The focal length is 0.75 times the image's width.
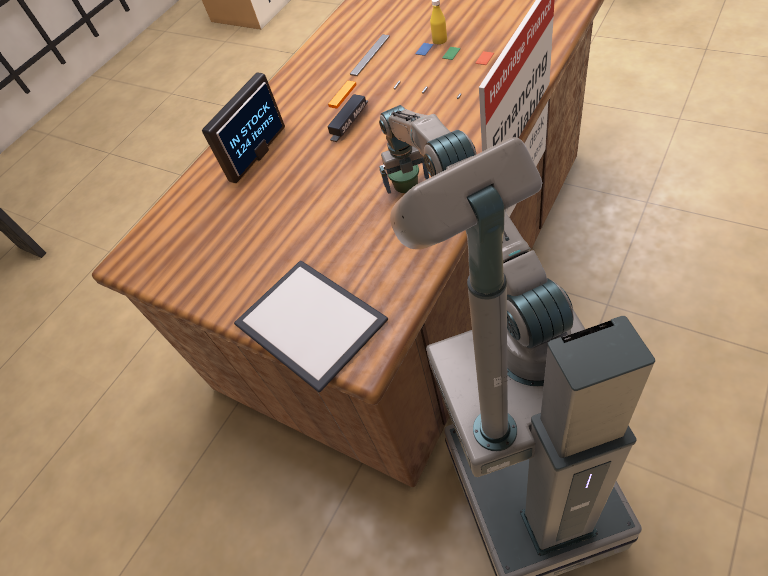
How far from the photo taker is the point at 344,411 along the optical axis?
170.0cm

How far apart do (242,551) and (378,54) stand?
1881mm

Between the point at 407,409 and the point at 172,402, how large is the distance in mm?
1218

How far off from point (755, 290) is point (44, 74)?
4.296 meters

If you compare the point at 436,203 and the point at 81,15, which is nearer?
the point at 436,203

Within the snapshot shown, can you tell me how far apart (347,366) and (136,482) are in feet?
4.382

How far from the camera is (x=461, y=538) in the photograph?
1949 millimetres

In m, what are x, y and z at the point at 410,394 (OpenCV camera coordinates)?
(0.078, 0.312, 1.701)

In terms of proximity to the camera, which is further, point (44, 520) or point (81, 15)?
point (81, 15)

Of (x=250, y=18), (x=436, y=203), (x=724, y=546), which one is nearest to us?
(x=436, y=203)

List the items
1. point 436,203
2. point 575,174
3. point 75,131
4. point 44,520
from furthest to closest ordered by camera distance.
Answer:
1. point 75,131
2. point 575,174
3. point 44,520
4. point 436,203

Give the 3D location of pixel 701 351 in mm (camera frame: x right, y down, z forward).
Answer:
(1191, 238, 2181)

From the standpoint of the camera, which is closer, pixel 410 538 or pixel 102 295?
pixel 410 538

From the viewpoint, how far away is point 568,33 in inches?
81.52

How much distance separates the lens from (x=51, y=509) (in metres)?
2.269

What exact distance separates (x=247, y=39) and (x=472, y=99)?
8.876 ft

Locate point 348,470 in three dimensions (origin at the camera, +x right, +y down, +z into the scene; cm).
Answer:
(-13.1, 67.5, 215.2)

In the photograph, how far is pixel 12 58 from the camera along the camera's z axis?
144.69 inches

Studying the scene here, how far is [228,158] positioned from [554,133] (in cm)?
126.9

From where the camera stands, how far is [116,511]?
87.29 inches

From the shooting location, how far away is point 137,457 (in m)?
2.334

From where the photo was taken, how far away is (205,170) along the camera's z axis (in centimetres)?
198.0

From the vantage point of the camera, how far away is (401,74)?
210.3 cm
